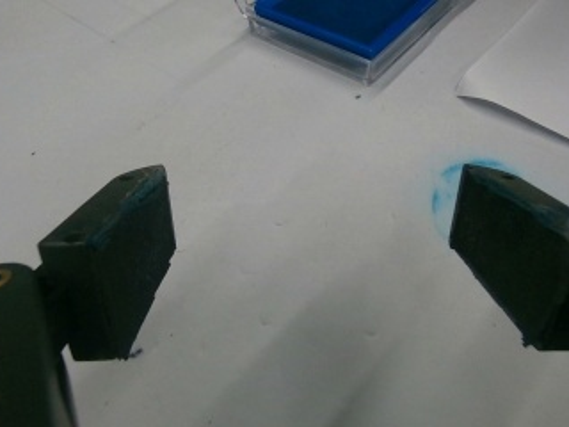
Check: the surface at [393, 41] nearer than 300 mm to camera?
yep
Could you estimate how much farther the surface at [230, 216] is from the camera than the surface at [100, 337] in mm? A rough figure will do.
87 mm
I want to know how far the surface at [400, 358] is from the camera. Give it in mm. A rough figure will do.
123 mm
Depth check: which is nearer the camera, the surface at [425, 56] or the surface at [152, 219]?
the surface at [152, 219]
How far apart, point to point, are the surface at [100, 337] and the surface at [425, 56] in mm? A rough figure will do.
201 mm
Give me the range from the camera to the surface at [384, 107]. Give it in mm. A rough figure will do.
186 mm
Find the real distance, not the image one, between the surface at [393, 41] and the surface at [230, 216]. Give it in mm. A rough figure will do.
121 mm
